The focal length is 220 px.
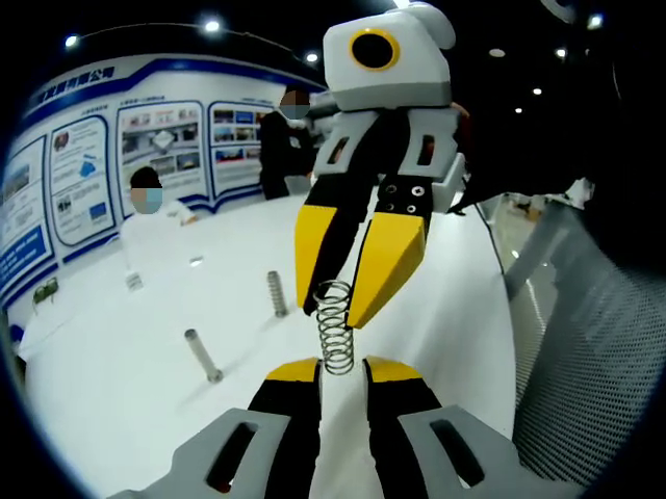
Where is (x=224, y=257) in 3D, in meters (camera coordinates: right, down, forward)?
(-0.253, 0.004, 0.446)

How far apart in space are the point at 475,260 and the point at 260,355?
39.6 cm

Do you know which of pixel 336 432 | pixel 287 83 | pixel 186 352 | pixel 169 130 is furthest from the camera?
pixel 287 83

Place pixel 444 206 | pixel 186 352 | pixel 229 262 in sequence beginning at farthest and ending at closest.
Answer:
pixel 229 262
pixel 186 352
pixel 444 206

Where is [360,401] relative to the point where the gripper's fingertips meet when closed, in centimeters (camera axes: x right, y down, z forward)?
(1.4, 5.8, 3.1)

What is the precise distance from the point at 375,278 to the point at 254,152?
271.7 centimetres

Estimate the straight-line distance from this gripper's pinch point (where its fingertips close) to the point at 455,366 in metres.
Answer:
0.126

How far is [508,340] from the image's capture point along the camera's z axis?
0.178 metres

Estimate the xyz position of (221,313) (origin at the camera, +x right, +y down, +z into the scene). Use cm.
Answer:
(-15.7, 7.8, 25.9)

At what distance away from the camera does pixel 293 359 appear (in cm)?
19.3

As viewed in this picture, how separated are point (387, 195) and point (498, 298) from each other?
0.915ft

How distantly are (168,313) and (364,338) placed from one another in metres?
0.284

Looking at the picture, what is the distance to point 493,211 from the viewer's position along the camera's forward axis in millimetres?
910

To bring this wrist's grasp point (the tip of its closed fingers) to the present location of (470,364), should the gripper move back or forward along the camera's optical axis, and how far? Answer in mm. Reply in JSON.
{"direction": "forward", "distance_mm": 48}

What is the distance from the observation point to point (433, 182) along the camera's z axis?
0.281 ft

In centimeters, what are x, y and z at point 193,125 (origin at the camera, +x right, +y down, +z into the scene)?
(-143.8, -129.1, 155.2)

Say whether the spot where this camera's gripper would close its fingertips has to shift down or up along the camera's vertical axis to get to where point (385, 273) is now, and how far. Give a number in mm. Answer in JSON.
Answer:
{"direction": "up", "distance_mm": 52}

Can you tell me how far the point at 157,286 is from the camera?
32.3 cm

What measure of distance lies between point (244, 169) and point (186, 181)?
718 millimetres

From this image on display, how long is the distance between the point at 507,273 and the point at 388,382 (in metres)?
0.354

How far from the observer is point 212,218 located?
905mm

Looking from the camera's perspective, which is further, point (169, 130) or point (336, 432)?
point (169, 130)

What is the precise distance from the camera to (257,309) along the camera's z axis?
270mm

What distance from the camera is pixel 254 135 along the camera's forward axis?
221.1cm

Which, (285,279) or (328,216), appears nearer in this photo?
(328,216)

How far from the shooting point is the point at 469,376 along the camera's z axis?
15.1 centimetres
